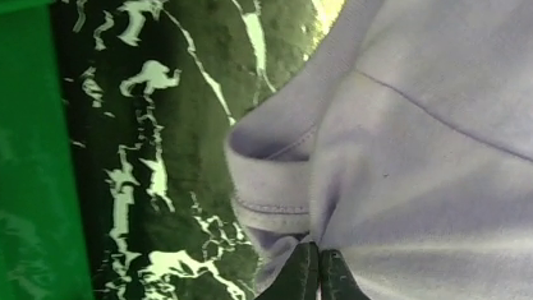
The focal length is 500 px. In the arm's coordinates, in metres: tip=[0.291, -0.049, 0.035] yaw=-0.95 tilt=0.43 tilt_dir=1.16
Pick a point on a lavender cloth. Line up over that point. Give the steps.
Lavender cloth: at (502, 133)
Where the gripper would land: (336, 227)
Offset right in the picture ≈ 0.046 m
Offset up in the picture ≈ 0.041 m
Picture right, in the arm's axes = (cos(yaw), sin(yaw)) = (cos(-0.95), sin(-0.95)) = (0.582, -0.813)
Picture up, in the arm's axes = (-sin(yaw), cos(yaw)) = (0.813, 0.582)
Move = offset right × picture right + offset up × picture up = 0.046 × (0.582, -0.813) + 0.041 × (0.813, 0.582) = (0.060, -0.014) m
Goal = tip + move = (0.291, -0.049) + (0.060, -0.014) = (0.351, -0.063) m
Distance to move = √(0.060² + (-0.014)²) = 0.062 m
Lined up to begin with (within 0.02 m)? 0.062 ≥ 0.02, so no
